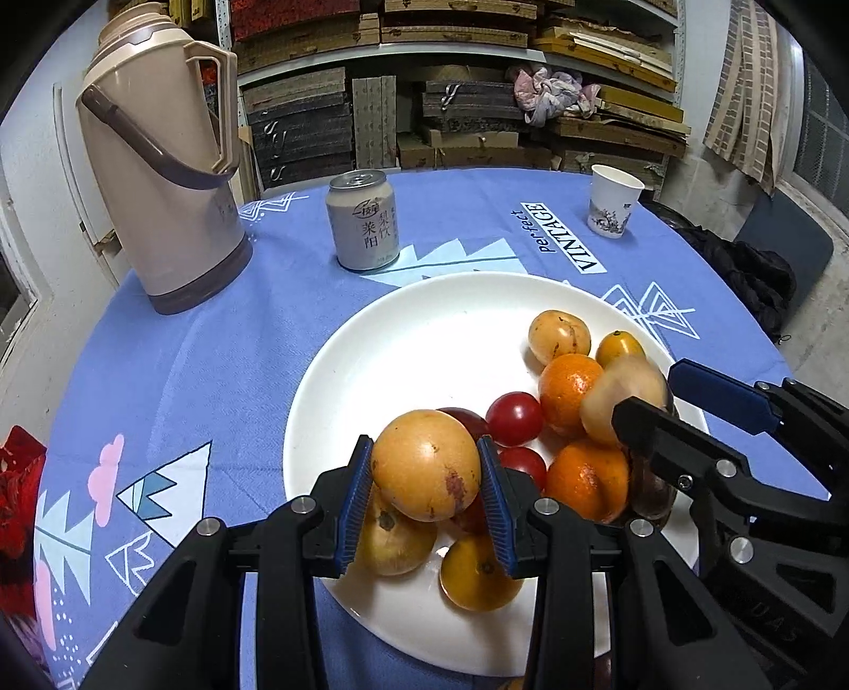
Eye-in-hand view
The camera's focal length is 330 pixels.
Sweeping the drink can at x=361, y=197 farther from the paper cup at x=614, y=192: fingers go on which side of the drink can at x=361, y=197, right or left, in the camera view?
Answer: right
Would a student be correct in claiming the camera is closer to the tan fruit at x=425, y=460 than to the drink can at x=361, y=197?
Answer: yes
If you slide a card upward over the picture from the bottom, which of the paper cup at x=614, y=192 or the tan fruit at x=425, y=460 disappears sooner?
Answer: the tan fruit
Trimming the image from the top edge downward, which of the tan fruit at x=425, y=460 or the paper cup at x=614, y=192 stays visible longer?
Answer: the tan fruit
After spinning the image a half circle, would the paper cup at x=614, y=192 lie right or left of centre?
Answer: left
In 'the drink can at x=361, y=197 is ___ the camera than the tan fruit at x=425, y=460', which phrase, farther from or closer to, would make the sentence right?
Answer: farther from
